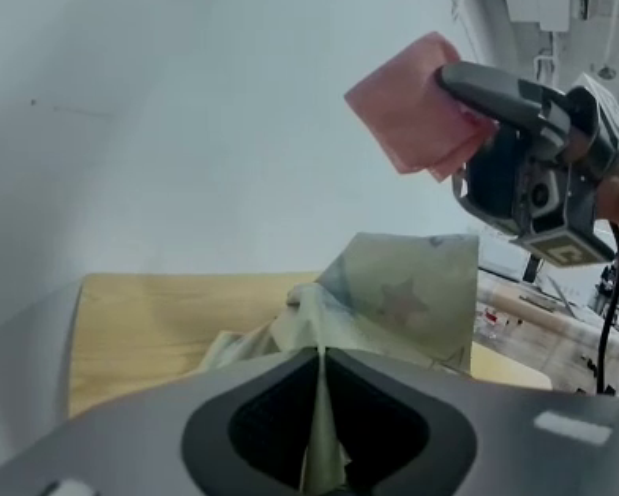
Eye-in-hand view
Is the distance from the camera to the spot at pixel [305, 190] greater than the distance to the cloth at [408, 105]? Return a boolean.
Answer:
True
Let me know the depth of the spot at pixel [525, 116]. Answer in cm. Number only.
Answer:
11.6
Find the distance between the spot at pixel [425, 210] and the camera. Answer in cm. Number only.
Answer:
106.0
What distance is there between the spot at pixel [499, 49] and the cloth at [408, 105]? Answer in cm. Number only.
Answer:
275.8
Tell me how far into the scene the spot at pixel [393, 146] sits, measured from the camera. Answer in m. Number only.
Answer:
0.157
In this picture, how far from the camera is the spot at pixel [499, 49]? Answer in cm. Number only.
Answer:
140.9
